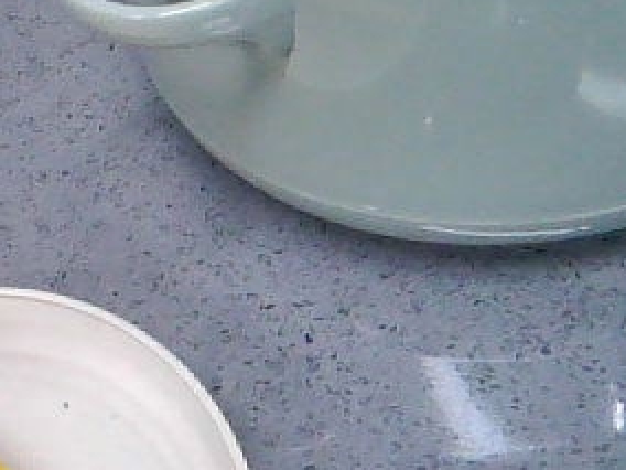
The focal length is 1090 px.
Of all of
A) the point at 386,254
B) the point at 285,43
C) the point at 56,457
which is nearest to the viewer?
the point at 285,43

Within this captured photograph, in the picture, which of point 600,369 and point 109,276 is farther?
point 109,276

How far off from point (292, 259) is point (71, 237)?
81 mm

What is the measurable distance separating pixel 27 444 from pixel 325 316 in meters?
0.102

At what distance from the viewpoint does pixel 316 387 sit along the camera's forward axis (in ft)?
1.090

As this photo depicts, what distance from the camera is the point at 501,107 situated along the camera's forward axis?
0.979ft

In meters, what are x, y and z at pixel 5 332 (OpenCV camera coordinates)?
(-0.100, 0.032, 0.344)

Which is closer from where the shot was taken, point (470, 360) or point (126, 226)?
point (470, 360)

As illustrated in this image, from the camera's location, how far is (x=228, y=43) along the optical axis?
30.9 centimetres

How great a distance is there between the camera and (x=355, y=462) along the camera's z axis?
1.039ft

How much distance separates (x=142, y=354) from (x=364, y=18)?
0.119m

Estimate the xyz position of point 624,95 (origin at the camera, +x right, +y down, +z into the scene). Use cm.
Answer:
(7.8, -3.5, 29.7)

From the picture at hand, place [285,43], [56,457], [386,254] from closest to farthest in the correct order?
1. [285,43]
2. [56,457]
3. [386,254]

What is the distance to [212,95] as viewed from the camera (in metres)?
0.336

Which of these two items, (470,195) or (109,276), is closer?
(470,195)

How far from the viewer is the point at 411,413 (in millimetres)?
324

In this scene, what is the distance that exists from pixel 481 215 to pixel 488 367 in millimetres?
45

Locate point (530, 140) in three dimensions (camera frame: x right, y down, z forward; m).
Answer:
(0.057, -0.025, 0.306)

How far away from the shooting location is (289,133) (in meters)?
0.327

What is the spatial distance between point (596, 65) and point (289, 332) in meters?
0.119

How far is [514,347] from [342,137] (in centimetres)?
8.0

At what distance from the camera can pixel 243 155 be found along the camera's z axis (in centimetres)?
35.0

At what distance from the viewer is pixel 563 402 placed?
12.60 inches
